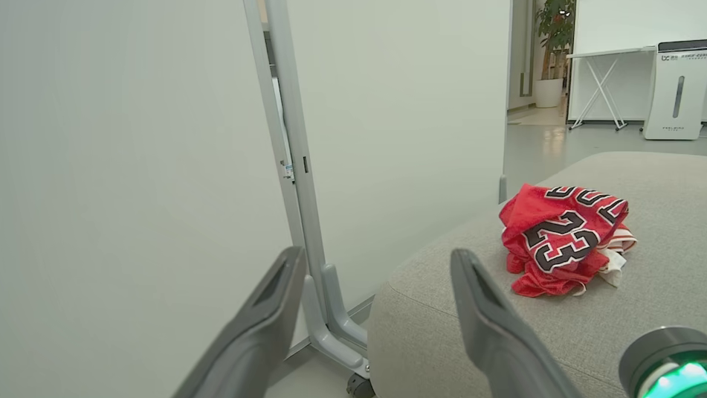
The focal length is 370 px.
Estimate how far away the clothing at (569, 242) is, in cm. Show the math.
True span ≈ 13.0 cm
Opposite edges: (563, 186), (574, 288)
Span in pixels = √((574 − 563)² + (288 − 186)²) = 103 px
Distance from the camera = focal length × true span ÷ span in pixels = 370 × 13.0 ÷ 103 = 46.7 cm
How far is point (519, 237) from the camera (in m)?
0.49
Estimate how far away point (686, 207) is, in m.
0.64
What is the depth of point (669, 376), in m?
0.14
